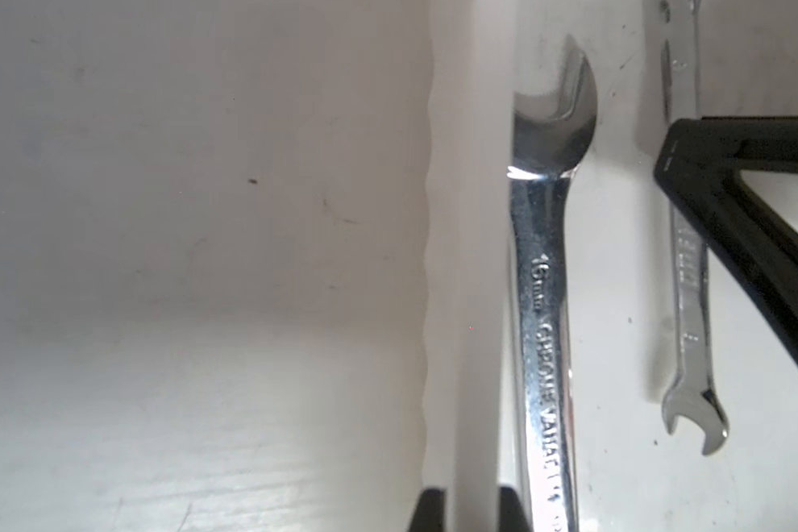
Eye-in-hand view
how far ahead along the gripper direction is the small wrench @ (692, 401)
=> around 0.061 metres
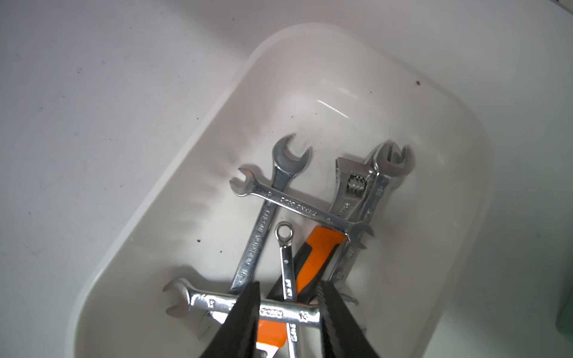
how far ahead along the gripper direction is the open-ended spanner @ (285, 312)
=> around 0.028 metres
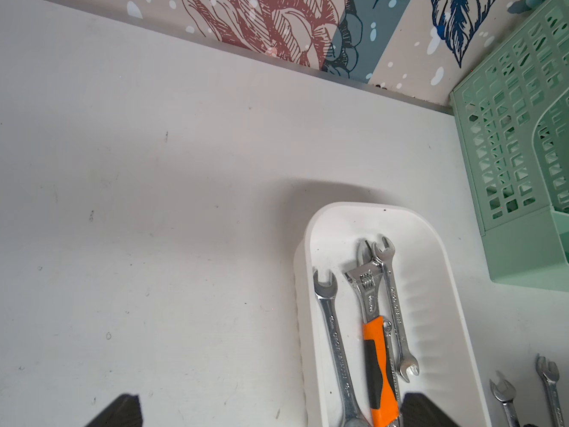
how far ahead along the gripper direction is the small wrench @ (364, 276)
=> around 0.225 metres
